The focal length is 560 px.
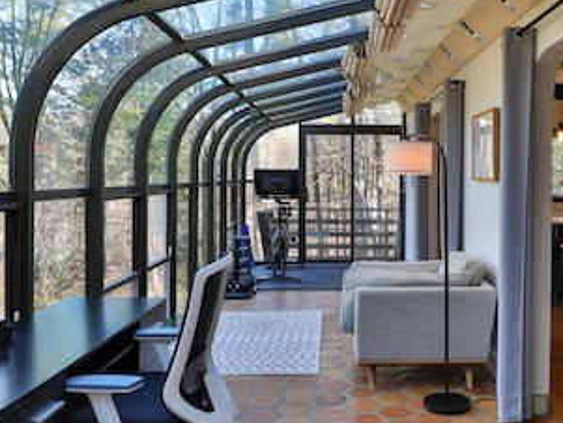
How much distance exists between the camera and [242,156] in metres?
9.81

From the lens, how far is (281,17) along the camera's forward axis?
4.08m

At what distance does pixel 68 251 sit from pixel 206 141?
401 cm

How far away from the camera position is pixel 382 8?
2847 mm

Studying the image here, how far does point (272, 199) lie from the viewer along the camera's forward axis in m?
9.77

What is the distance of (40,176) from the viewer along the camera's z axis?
11.5 feet

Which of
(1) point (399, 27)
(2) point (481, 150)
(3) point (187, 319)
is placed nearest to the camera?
(3) point (187, 319)

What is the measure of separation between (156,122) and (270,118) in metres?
4.46

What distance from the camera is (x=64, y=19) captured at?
3.16m

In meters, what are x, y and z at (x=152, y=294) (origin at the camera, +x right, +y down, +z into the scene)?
(-1.14, 0.75, 5.49)

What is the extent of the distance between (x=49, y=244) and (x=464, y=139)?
11.9ft

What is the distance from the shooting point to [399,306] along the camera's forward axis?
3.85 metres

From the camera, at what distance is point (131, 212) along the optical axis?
16.1ft

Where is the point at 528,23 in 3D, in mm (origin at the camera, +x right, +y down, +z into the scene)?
(1488, -1135, 3152)

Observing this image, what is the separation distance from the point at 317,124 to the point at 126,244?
17.8 ft

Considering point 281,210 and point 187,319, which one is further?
point 281,210

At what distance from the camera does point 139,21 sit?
12.4 feet

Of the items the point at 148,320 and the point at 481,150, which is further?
the point at 481,150

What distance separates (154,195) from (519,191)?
3502mm

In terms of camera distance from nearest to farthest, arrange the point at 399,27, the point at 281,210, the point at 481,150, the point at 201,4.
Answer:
the point at 399,27
the point at 201,4
the point at 481,150
the point at 281,210

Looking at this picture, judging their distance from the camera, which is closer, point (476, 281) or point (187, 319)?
point (187, 319)

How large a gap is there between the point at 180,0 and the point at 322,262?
6.89m

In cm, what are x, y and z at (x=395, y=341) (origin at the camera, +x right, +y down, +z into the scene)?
(81, 91, 391)
